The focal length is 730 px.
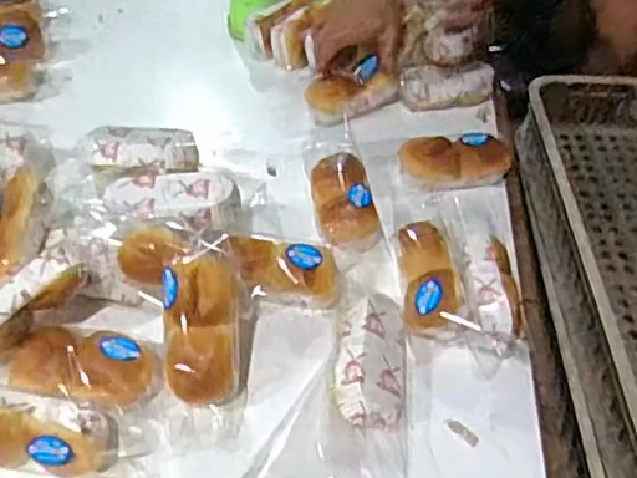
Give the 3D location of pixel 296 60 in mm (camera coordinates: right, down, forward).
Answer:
(-34, -278, 1132)

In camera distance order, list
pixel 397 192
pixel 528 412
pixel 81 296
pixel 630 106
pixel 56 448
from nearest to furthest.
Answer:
pixel 56 448 → pixel 528 412 → pixel 81 296 → pixel 397 192 → pixel 630 106

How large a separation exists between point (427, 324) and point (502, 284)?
3.50 inches

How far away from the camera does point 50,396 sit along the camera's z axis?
685 mm

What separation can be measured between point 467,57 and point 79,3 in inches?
26.18

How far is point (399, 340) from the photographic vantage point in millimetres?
742

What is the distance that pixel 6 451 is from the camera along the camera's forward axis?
655 mm

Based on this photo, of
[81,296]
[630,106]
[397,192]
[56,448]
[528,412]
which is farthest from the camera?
[630,106]

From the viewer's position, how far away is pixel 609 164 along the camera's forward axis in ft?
3.42

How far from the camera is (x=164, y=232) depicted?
0.76 metres

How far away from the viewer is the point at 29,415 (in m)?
0.65

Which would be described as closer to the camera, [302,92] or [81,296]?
[81,296]

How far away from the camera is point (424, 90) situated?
107.8cm

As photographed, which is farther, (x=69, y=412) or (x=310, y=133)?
(x=310, y=133)

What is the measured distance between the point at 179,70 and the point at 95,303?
1.564ft

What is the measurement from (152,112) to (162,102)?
33 millimetres

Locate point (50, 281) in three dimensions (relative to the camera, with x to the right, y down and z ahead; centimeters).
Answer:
(-25.7, 4.1, 70.4)

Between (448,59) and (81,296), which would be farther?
(448,59)

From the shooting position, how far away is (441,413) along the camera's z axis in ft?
2.40

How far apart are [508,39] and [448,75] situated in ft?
0.65

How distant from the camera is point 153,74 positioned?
114.5cm

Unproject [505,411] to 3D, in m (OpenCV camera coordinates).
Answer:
(0.188, 0.173, 0.726)

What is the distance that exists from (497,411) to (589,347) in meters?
0.14
